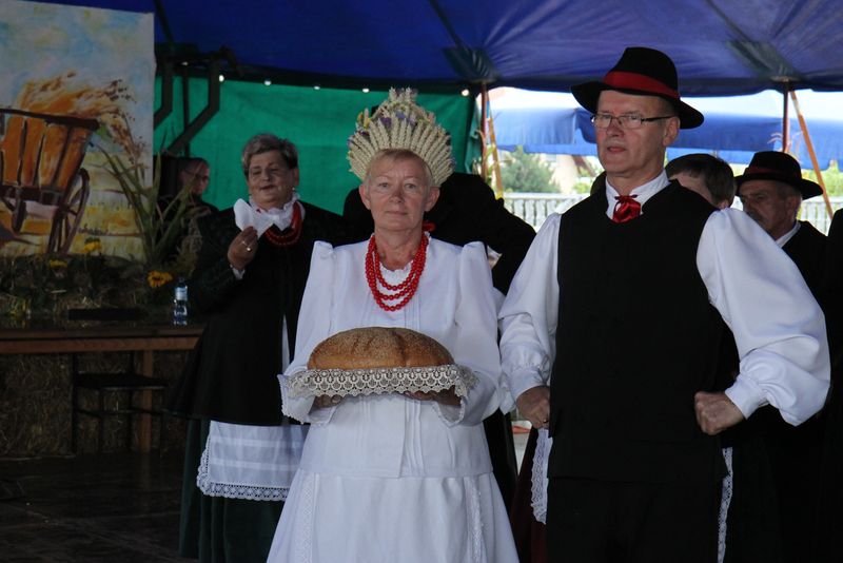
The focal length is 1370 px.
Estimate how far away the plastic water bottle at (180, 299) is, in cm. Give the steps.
Opposite edges: (180, 278), (180, 325)
Real span ~ 31.5 cm
Apparent span = 325 - 278 = 47 px
Depth = focal length * real span / apparent span = 1370 * 31.5 / 47 = 918.2 cm
